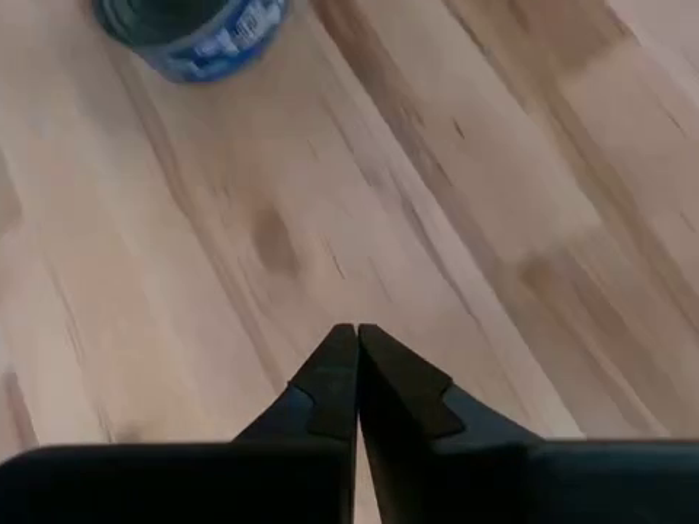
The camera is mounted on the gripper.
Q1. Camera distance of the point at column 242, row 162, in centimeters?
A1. 20.8 cm

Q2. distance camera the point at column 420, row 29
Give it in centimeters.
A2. 19.4 cm

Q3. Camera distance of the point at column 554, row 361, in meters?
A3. 0.168 m

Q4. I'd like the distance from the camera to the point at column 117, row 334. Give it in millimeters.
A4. 215 mm

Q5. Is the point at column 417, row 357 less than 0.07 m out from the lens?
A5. no

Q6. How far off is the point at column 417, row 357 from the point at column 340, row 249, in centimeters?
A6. 10.9 cm

